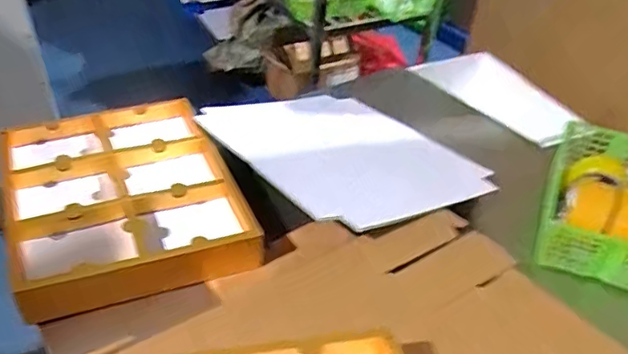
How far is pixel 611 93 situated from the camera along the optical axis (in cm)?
197.5

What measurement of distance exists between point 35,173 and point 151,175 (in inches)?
8.03

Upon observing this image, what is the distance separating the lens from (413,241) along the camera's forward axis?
87.9 cm

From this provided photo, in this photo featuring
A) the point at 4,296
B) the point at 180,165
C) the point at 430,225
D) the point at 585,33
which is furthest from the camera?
the point at 585,33

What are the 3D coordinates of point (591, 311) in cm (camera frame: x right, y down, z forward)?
(41.7, 20.9, 89.9)

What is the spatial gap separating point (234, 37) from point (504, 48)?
1053mm

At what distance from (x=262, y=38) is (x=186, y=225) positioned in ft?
5.210

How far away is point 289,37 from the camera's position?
2.339 metres

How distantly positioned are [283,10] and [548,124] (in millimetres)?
1116

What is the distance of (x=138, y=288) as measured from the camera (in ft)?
2.634

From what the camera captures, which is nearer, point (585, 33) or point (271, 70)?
point (585, 33)

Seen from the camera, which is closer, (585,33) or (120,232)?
(120,232)

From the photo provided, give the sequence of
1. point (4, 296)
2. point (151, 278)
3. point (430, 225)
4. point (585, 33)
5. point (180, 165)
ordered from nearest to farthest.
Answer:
point (151, 278) < point (430, 225) < point (180, 165) < point (4, 296) < point (585, 33)

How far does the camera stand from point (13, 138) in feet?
3.216

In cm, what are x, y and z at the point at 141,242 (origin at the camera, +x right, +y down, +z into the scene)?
(-28.4, 10.6, 87.4)

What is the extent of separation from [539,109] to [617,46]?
14.40 inches

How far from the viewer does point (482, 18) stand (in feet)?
6.065

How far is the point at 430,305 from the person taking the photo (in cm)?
80.1

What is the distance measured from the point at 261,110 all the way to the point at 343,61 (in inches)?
45.33

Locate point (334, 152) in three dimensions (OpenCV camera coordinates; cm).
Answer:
(3.3, -4.4, 103.8)

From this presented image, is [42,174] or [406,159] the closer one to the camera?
[42,174]

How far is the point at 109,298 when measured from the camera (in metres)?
0.791

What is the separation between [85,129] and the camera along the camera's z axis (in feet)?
3.414
